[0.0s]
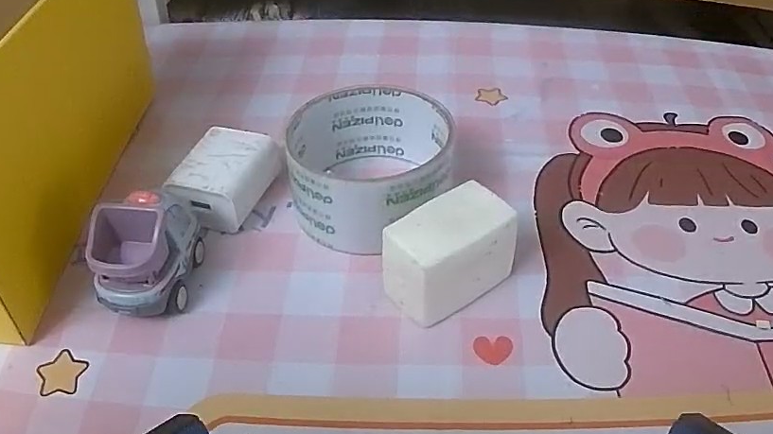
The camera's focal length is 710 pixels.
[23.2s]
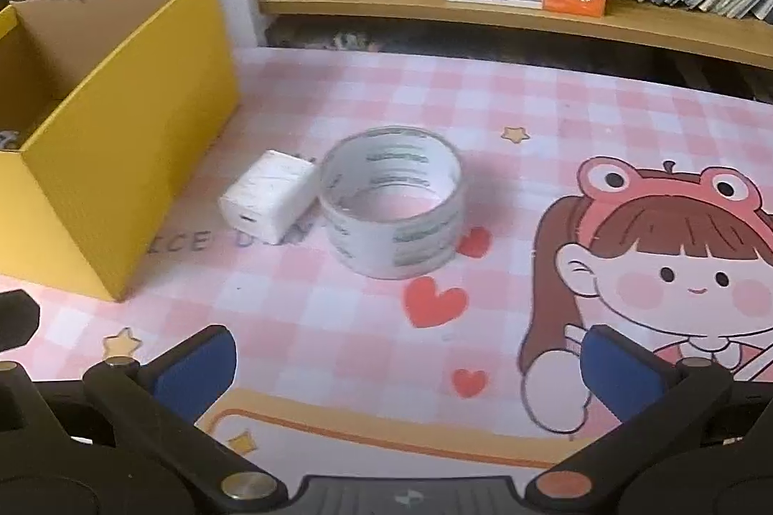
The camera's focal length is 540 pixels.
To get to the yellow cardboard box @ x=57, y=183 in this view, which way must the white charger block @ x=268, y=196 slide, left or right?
Left

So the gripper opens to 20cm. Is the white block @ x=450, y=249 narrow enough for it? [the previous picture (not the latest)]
Yes

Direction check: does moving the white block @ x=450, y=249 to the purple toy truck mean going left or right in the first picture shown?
Left

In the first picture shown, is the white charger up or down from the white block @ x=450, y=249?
Up

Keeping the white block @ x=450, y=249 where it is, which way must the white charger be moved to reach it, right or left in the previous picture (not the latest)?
Right

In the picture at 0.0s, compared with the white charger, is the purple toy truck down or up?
Down

